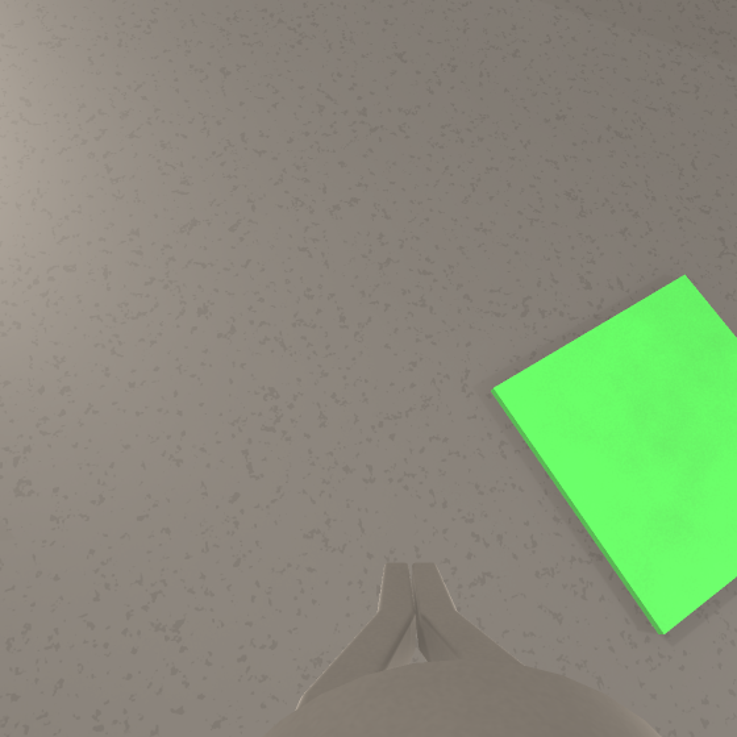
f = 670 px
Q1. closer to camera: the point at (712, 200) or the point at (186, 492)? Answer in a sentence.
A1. The point at (186, 492) sits closer.

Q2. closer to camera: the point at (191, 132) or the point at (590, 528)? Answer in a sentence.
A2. The point at (590, 528) sits closer.

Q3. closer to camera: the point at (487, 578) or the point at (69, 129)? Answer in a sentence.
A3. The point at (487, 578) sits closer.

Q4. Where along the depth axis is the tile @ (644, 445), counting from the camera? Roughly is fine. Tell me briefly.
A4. Maybe 9 inches.

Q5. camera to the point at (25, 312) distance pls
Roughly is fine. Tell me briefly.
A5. Roughly 9 inches from the viewpoint.

